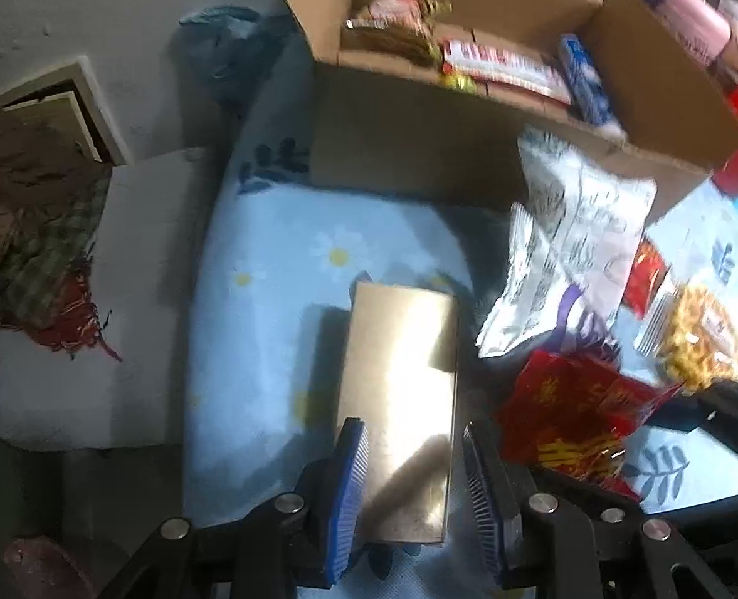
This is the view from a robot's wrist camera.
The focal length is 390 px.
As far as I can tell, the spot at pixel x=366, y=319 is 0.15 metres from the camera.
Of the spot at pixel x=555, y=130 and the spot at pixel x=670, y=356, the one farther from the camera is the spot at pixel x=670, y=356.
The direct distance between the spot at pixel x=284, y=132 and the spot at pixel x=366, y=319 works out to 0.15 metres.
The spot at pixel x=342, y=557 appears at a camera distance of 0.07 metres.
The distance from the camera to the spot at pixel x=254, y=451 is 0.15 metres.
The depth at the spot at pixel x=284, y=132 is 0.22 metres.
The camera is separated from the spot at pixel x=244, y=84 by 0.39 metres.
